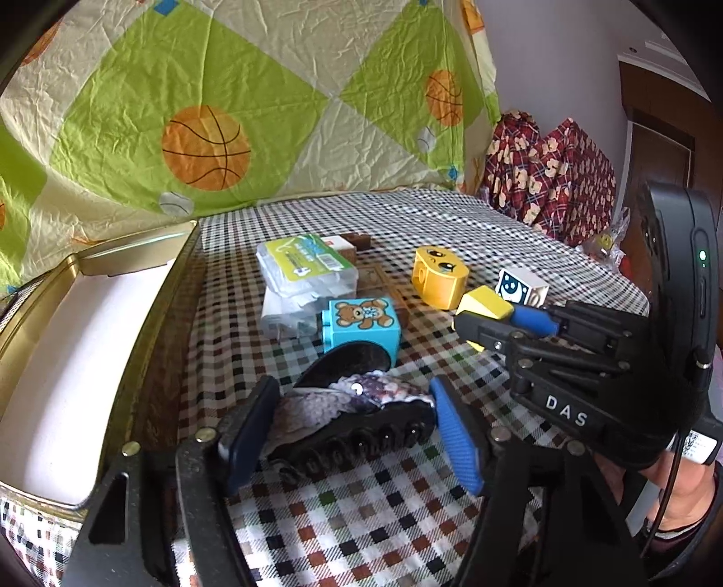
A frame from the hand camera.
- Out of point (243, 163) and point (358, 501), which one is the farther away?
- That's point (243, 163).
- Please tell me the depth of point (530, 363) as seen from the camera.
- Roughly 9.9 cm from the viewpoint.
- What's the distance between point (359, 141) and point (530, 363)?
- Around 53.3 cm.
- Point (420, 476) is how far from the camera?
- Roughly 10.7 cm.
